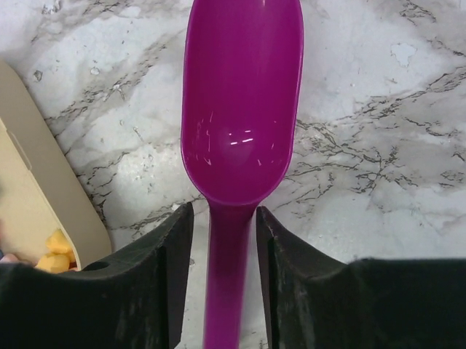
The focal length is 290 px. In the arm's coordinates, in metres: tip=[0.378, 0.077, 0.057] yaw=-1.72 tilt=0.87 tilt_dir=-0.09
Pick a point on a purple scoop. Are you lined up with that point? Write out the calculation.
Purple scoop: at (244, 109)
Spot straight below the gripper: (224, 213)
Gap right in the image ≈ 0.011 m
Gap up in the image ≈ 0.052 m
Image right, in the arm's axes = (cos(yaw), sin(yaw)) = (cos(-1.72), sin(-1.72)) = (-0.149, -0.989)
Image up, in the arm's axes = (-sin(yaw), cos(yaw)) = (0.989, -0.149)
Move = gap right × image right + gap up × image up = 0.011 × (-0.149, -0.989) + 0.052 × (0.989, -0.149) = (0.050, -0.019) m
Target = tip + move = (0.378, 0.077) + (0.050, -0.019) = (0.428, 0.058) m
Distance to move = √(0.050² + (-0.019)²) = 0.053 m
Lined up (within 0.02 m)? 0.053 ≥ 0.02, so no
